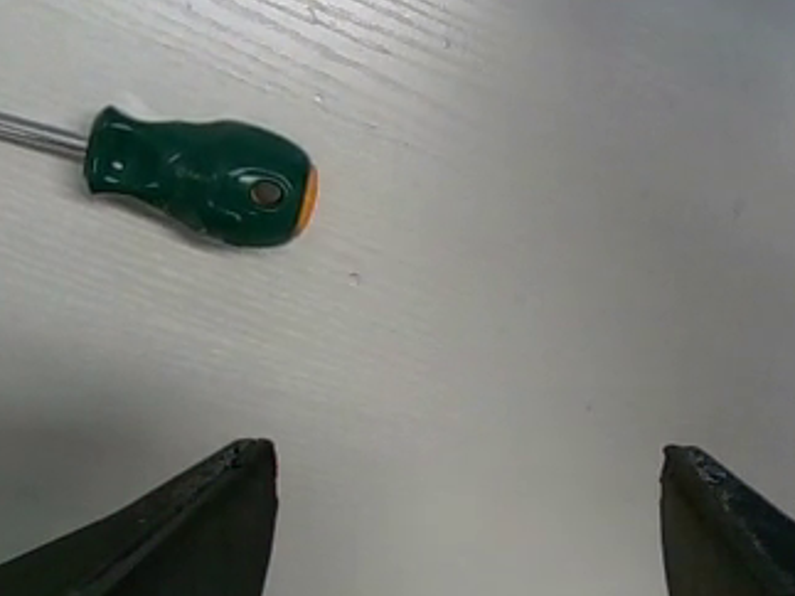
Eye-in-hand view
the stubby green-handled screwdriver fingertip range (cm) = 14.4
